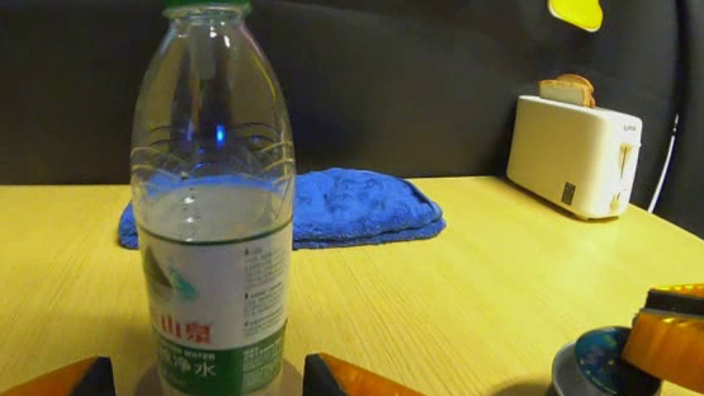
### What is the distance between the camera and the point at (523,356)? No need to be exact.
I'd say 0.26 m.

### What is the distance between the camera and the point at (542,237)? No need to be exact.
I'd say 0.47 m.

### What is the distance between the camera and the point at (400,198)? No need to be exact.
I'd say 0.46 m.

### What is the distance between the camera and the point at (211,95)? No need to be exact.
I'd say 0.12 m.

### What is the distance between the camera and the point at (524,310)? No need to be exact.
I'd say 0.32 m.

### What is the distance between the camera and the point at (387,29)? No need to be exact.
I'd say 0.47 m.

